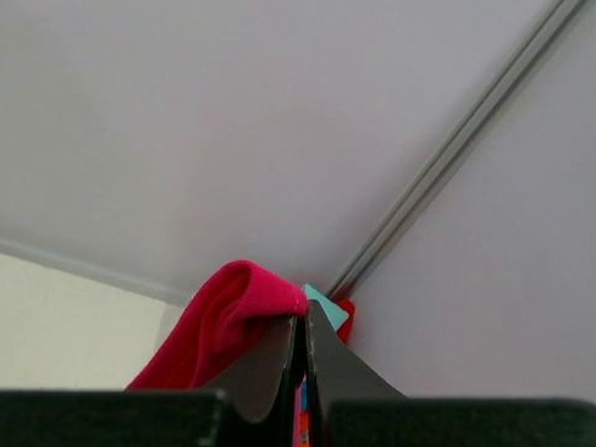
Operator: Estimate how far from the lens the spot at [221, 318] is. Tell me briefly.
Robot: It's roughly 11.3 cm from the lens.
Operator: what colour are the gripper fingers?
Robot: black
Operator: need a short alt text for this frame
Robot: Gripper fingers in front of a bright pinkish-red piece of fabric, with pale panels behind.
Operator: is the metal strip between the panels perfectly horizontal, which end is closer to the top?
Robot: it's not horizontal, it runs diagonally and the right end is nearer the top
